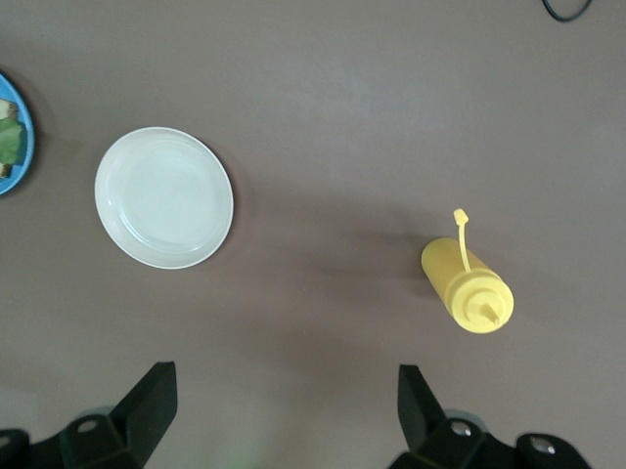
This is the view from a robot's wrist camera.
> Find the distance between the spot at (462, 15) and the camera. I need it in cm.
Its depth is about 46.5 cm.
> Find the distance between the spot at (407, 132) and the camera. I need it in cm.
Its depth is about 50.1 cm.
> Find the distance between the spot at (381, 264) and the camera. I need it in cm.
Its depth is about 54.5 cm.
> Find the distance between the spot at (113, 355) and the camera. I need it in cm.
Its depth is about 61.6 cm.
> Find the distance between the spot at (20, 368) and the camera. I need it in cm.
Its depth is about 63.6 cm.
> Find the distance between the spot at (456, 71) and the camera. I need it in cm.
Its depth is about 48.0 cm.
